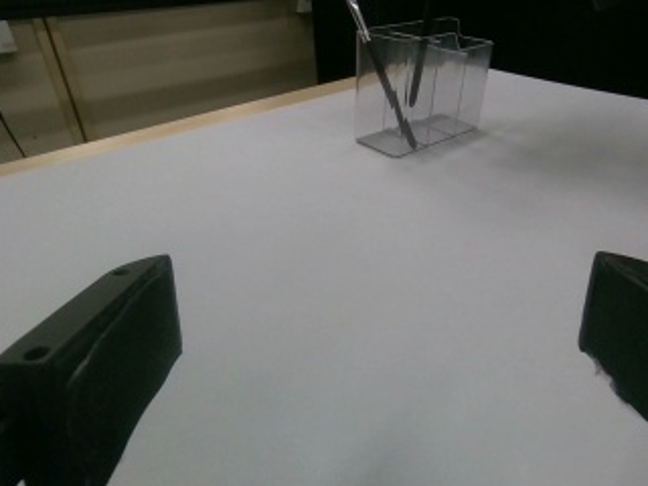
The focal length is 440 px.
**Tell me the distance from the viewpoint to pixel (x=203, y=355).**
0.21 meters

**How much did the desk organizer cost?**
I can't tell its price from the photo.

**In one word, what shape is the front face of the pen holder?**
Rectangular

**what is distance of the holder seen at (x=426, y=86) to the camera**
0.38 meters

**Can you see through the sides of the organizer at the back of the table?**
Yes, it's see-through.

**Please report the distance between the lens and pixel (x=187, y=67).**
1.48 meters

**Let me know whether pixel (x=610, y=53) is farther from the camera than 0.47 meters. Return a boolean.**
true

